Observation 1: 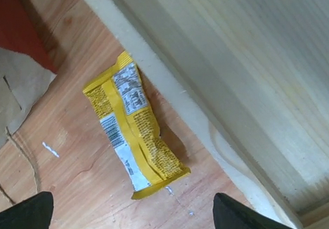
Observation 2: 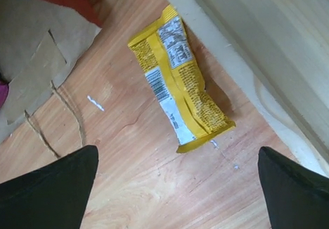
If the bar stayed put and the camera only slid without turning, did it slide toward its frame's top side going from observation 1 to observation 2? No.
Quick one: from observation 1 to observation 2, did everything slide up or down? Up.
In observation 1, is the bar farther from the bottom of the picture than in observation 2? No.
